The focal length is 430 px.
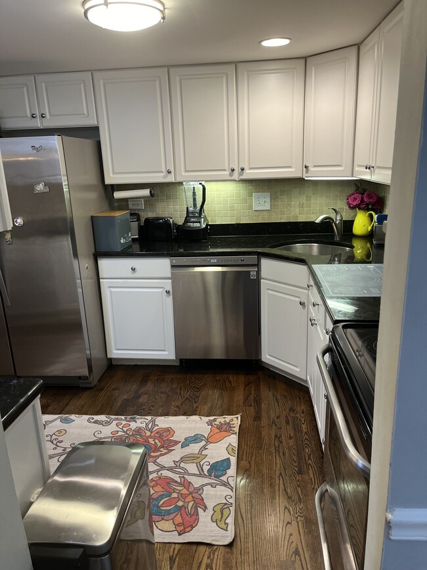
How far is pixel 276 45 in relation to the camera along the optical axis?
2.49 m

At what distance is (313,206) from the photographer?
3344 mm

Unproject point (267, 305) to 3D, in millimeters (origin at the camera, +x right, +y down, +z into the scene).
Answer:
(368, 140, 2951)

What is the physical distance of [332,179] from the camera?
3.16 metres

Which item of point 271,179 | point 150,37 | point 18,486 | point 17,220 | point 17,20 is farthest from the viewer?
point 271,179

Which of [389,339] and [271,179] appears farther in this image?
[271,179]

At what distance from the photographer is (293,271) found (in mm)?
2670

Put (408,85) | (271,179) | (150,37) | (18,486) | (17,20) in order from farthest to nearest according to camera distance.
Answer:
(271,179)
(150,37)
(17,20)
(18,486)
(408,85)

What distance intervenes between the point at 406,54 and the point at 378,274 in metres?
1.65

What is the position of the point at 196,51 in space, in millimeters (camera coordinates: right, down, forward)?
(-105, -1413, 2600)

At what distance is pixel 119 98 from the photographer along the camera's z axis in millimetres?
2967

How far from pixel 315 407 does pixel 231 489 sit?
0.65 metres

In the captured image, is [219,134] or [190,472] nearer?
[190,472]

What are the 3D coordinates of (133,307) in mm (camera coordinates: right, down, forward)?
(-580, 162, 3117)

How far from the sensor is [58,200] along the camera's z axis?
104 inches

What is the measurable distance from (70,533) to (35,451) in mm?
287

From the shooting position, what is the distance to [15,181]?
104 inches

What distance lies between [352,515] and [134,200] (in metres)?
2.89

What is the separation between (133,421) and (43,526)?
5.00ft

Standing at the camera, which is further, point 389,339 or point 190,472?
point 190,472

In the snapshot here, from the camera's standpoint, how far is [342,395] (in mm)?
1261

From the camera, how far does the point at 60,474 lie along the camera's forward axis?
129cm

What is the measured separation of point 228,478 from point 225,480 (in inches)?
0.7
